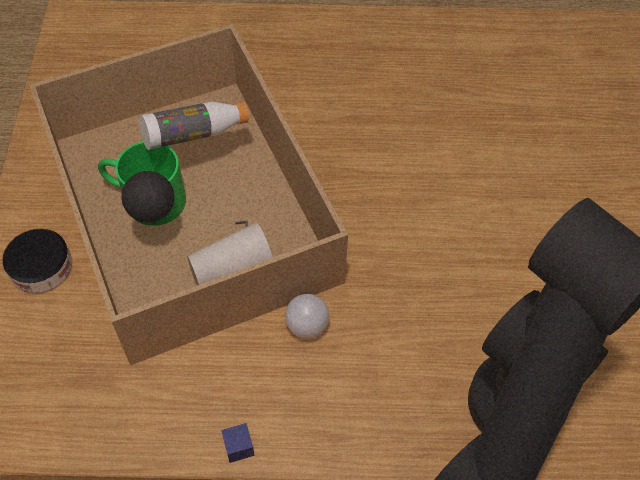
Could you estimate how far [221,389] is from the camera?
107.1 centimetres

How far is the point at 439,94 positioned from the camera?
4.390 feet

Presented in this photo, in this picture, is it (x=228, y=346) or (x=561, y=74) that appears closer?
(x=228, y=346)

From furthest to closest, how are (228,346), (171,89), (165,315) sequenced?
(171,89)
(228,346)
(165,315)

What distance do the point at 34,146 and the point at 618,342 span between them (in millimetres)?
872

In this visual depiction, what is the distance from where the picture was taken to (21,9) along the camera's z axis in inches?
93.82

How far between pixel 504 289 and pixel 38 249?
624mm

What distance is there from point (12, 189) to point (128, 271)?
0.755 feet

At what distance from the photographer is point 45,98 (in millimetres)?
1205

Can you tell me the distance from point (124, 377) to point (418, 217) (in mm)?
457

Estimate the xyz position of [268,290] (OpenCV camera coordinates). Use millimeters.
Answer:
(-65, 64, 1081)

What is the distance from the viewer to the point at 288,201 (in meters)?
1.22

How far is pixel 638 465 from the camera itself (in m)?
1.02

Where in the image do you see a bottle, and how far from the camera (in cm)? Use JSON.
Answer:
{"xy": [190, 123], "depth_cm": 114.7}

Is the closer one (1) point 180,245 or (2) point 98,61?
(1) point 180,245

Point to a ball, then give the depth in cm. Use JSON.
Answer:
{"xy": [147, 196], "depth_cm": 106.5}

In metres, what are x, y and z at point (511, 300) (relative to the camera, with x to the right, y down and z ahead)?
(0.255, 0.081, 1.142)

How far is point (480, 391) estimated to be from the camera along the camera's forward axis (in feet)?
3.39

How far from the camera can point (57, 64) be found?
136.7 cm
